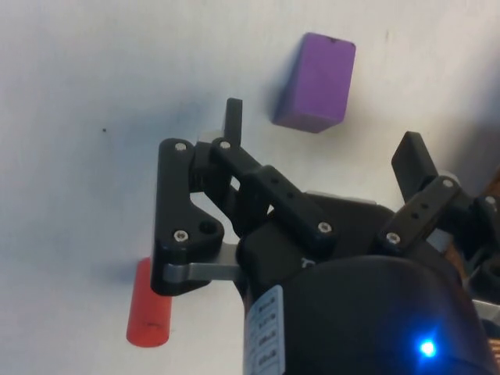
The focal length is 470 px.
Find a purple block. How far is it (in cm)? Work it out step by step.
Location: (313, 103)
Edge pixels: (305, 131), (329, 38)
Apparent size = sqrt((329 - 305)^2 + (131 - 38)^2) = 96 px
Physical size: about 5.4 cm
Distance from the camera = focal length * physical size / apparent size = 470 * 5.4 / 96 = 26.4 cm
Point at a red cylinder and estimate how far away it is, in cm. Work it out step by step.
Location: (148, 330)
Edge pixels: (131, 300), (170, 306)
Apparent size = sqrt((170 - 131)^2 + (306 - 300)^2) = 39 px
Physical size: about 2.8 cm
Distance from the camera = focal length * physical size / apparent size = 470 * 2.8 / 39 = 33.7 cm
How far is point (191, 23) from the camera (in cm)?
24.3
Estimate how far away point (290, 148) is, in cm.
29.9
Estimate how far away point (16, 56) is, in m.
0.25
